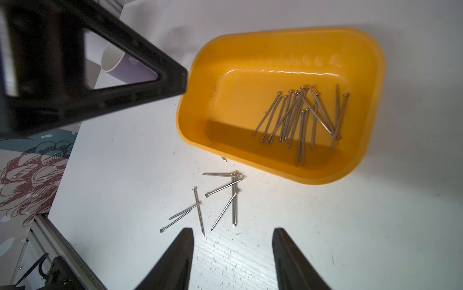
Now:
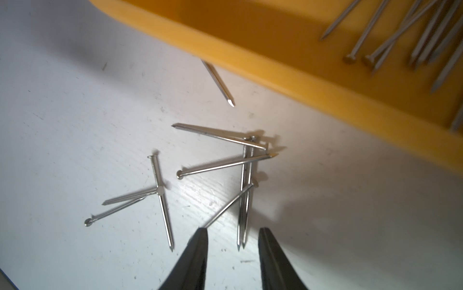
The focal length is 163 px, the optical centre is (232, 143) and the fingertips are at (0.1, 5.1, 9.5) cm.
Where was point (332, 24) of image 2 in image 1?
[255, 130]
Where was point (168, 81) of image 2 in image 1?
[200, 155]
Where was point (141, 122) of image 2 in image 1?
[189, 175]
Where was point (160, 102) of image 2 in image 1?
[197, 164]
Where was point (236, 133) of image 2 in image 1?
[228, 173]
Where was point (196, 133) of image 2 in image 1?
[212, 175]
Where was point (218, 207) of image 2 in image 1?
[223, 209]
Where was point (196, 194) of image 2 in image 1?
[214, 204]
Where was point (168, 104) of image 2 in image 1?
[201, 165]
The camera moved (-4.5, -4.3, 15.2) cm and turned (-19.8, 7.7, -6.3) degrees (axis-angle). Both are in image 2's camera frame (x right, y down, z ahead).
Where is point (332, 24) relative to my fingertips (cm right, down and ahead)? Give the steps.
Same point in image 1: (255, 130)
Lens distortion: small
Corrected for the turn = (255, 130) rotated by (19.8, -7.7, 6.3) degrees = (239, 71)
Disparity in x = 239 − 332 = -93 px
Pixels from centre = 239 − 232 = 7 px
Depth = (focal length × move right − pixels from centre × move ahead) / disparity = (163 × (-4.5) − 7 × 15.2) / (-93) = (-733.5 − 106.4) / (-93) = -839.9 / (-93) = 9.0 cm
Right of the camera ≈ 5.6 cm
Down from the camera ≈ -6.2 cm
Offset = (right, down, depth) − fingertips = (5.6, -6.2, 9.0) − (0.1, 5.1, 9.5) = (5.5, -11.3, -0.5) cm
Between the fingers? no
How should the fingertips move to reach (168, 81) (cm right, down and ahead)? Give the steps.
Same point in image 1: (200, 155)
Lens distortion: small, but non-square pixels can throw off triangulation
Depth ≈ 12.1 cm
Right of the camera ≈ -4.7 cm
Down from the camera ≈ -4.3 cm
Offset = (right, down, depth) − fingertips = (-4.7, -4.3, 12.1) − (0.1, 5.1, 9.5) = (-4.8, -9.4, 2.6) cm
Between the fingers? no
